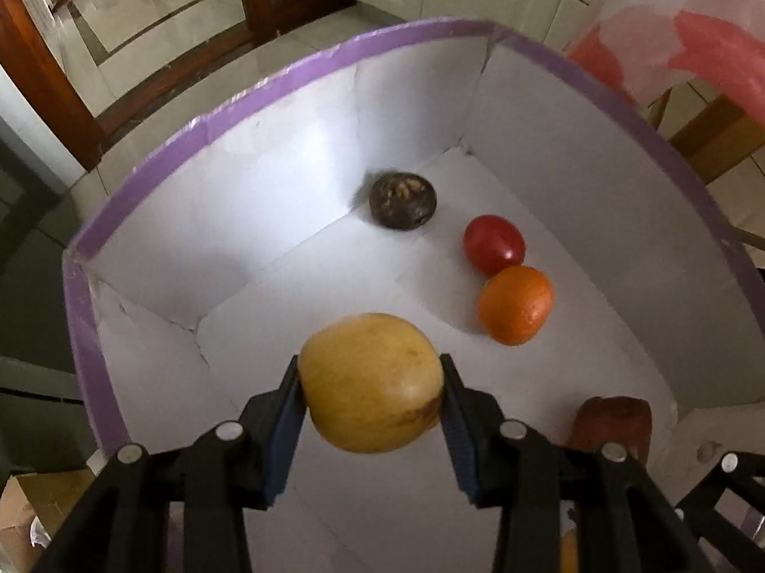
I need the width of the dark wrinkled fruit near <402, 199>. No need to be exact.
0.04 m
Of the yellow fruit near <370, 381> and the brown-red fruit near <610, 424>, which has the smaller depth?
the yellow fruit
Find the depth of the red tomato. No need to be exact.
0.19 m
